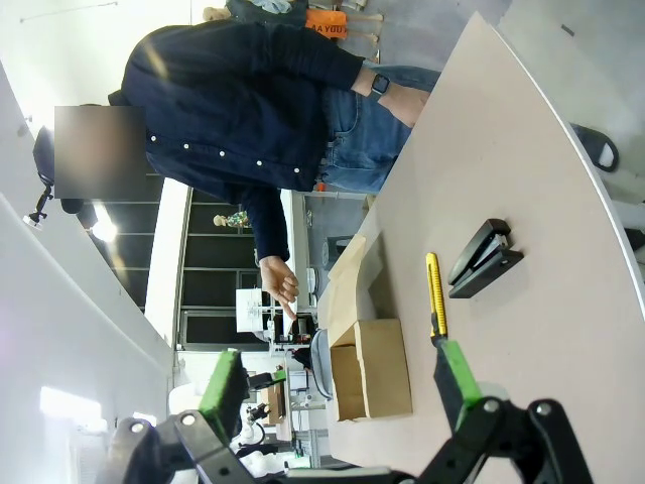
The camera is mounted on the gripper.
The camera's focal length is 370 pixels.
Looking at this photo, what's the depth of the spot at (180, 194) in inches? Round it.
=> 255 inches.
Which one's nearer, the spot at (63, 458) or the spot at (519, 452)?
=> The spot at (519, 452).
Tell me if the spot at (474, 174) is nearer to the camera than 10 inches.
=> No.
